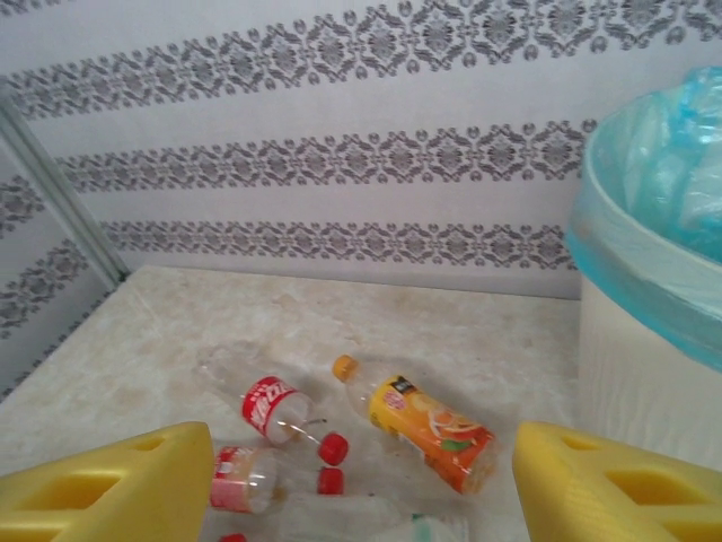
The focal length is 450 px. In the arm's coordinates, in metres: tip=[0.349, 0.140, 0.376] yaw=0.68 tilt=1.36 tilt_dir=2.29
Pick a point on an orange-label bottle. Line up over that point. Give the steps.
Orange-label bottle: at (449, 440)
Spot straight below the gripper: below the image
Error right in the image ≈ 0.018 m
Error up in the image ≈ 0.177 m
Image right, in the arm's axes = (cos(yaw), sin(yaw)) = (cos(0.68), sin(0.68)) = (0.778, 0.629)
Image up, in the arm's axes = (-sin(yaw), cos(yaw)) = (-0.629, 0.778)
Move = error right × image right + error up × image up = 0.018 × (0.778, 0.629) + 0.177 × (-0.629, 0.778) = (-0.097, 0.149) m
Target = tip + move = (0.349, 0.140) + (-0.097, 0.149) = (0.252, 0.289) m
Length of the move = √((-0.097)² + 0.149²) = 0.178 m
Lined up already (within 0.02 m)? 0.178 ≥ 0.02, so no
